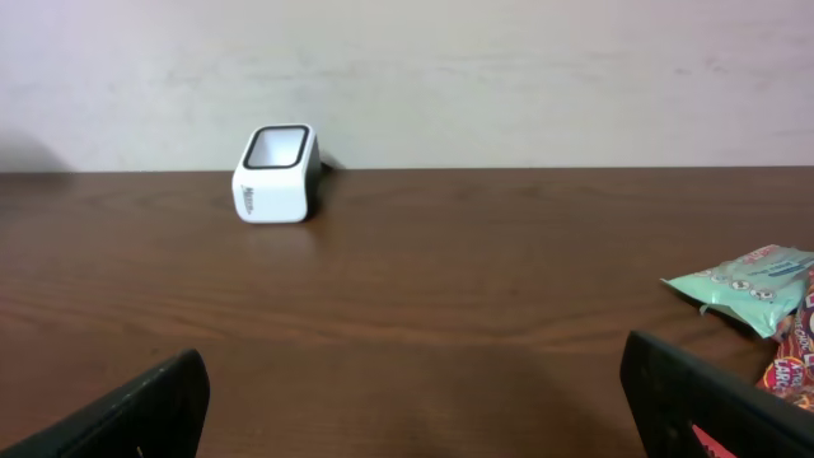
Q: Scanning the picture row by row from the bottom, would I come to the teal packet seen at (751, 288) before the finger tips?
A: No.
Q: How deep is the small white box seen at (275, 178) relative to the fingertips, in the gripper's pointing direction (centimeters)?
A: 38.3 cm.
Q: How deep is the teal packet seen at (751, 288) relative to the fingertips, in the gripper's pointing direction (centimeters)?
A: 19.6 cm.
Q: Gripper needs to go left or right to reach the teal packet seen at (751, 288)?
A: Right.
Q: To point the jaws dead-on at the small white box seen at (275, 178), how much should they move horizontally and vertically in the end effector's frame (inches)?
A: Left by 5.9 in / down by 3.0 in.
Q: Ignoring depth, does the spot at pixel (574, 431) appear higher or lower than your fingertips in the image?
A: Lower.
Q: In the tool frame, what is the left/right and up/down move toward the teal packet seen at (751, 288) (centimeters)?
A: Right by 26.6 cm / down by 10.2 cm.
